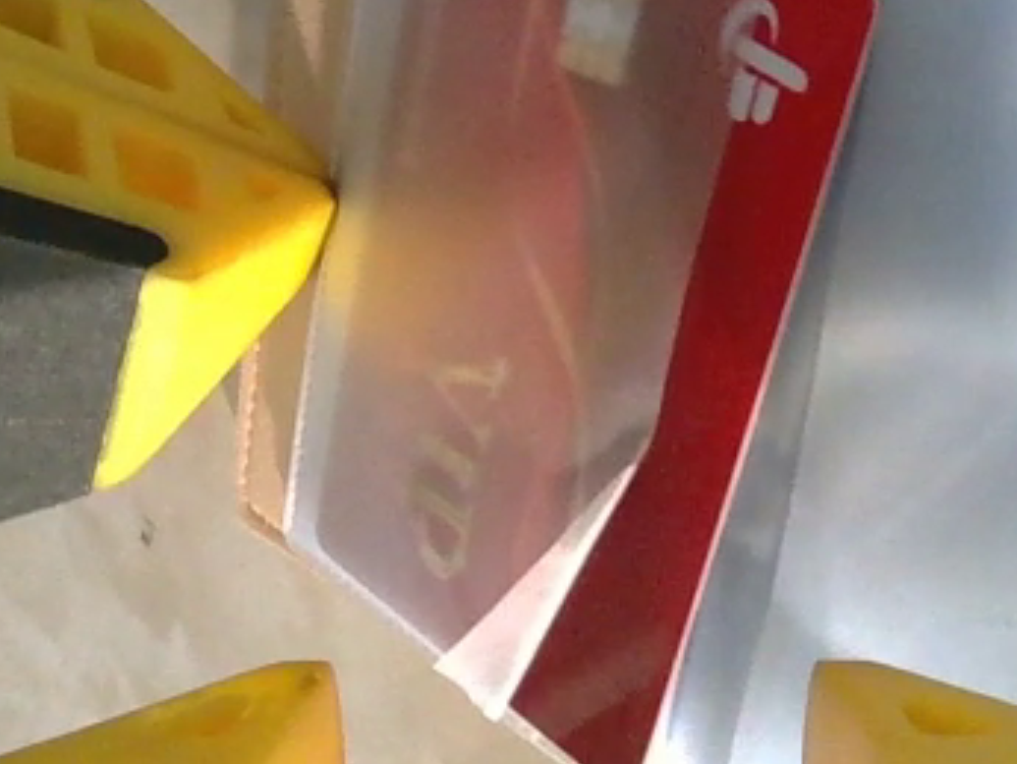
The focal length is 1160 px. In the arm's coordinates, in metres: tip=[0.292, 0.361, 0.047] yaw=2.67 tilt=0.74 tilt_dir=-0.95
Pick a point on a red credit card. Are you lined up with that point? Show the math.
Red credit card: pixel (602, 674)
Spot straight below the gripper: (750, 606)
Offset right in the picture ~ -0.015 m
Offset up in the picture ~ -0.010 m
Picture right, in the arm's axes = (cos(yaw), sin(yaw)) = (cos(2.67), sin(2.67)) = (-0.891, 0.454)
Picture up, in the arm's axes = (-sin(yaw), cos(yaw)) = (-0.454, -0.891)
Move = offset right * picture right + offset up * picture up = -0.015 * (-0.891, 0.454) + (-0.010) * (-0.454, -0.891) = (0.018, 0.002) m
Target = tip + move = (0.292, 0.361) + (0.018, 0.002) = (0.310, 0.363) m
Distance to move = sqrt(0.018**2 + 0.002**2) = 0.018 m
Lined up (within 0.02 m)? 0.018 < 0.02, so yes
